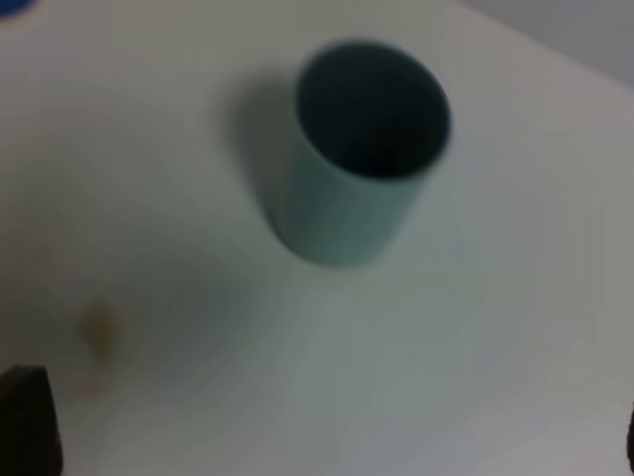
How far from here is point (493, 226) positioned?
0.380 metres

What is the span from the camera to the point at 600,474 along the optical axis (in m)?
0.325

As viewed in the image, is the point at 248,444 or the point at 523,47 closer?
the point at 248,444

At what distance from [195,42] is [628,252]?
0.896ft

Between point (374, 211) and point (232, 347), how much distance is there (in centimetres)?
9.7

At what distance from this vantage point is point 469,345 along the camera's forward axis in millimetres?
344

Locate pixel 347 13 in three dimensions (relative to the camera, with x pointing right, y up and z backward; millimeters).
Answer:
(19, 138, -429)

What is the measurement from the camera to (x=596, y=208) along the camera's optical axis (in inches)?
15.75

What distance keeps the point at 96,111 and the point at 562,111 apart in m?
0.276

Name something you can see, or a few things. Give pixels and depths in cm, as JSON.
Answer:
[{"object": "teal cup", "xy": [358, 160], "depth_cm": 34.6}]

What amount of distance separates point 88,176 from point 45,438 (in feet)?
0.831

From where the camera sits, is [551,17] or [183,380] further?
[551,17]

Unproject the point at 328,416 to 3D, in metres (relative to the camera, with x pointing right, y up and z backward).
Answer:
(0.005, -0.082, -0.314)

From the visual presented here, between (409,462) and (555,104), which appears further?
(555,104)

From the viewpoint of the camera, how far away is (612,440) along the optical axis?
0.334m

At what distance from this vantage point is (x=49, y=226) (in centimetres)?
33.2

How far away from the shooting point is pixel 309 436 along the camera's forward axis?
0.307 metres

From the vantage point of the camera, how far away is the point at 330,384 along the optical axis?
32.1cm
